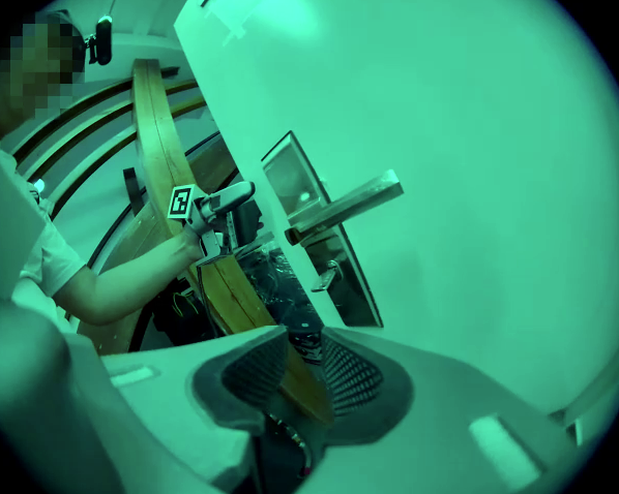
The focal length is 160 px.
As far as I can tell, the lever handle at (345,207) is 13 centimeters from the camera.
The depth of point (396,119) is 12 centimeters.
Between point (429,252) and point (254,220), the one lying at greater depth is point (254,220).
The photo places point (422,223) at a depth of 16 centimeters.
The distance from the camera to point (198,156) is 63 centimeters.
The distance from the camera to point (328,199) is 20 centimeters.
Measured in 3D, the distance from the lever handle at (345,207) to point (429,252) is 13 centimeters.
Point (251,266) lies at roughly 86 centimeters from the camera.
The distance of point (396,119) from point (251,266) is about 89 centimeters.
